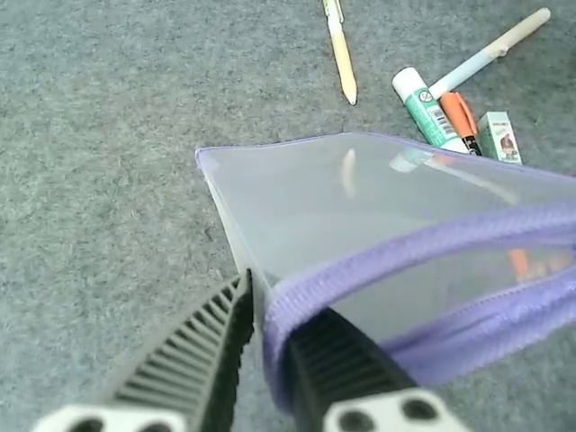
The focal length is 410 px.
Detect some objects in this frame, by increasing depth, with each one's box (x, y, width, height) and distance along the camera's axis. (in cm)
- small green white box: [478, 112, 44, 53], 29.1 cm
- green glue stick: [391, 68, 78, 104], 29.6 cm
- orange marker: [439, 93, 43, 63], 30.6 cm
- white blue pen: [429, 8, 122, 91], 33.0 cm
- yellow pen: [323, 0, 34, 105], 34.3 cm

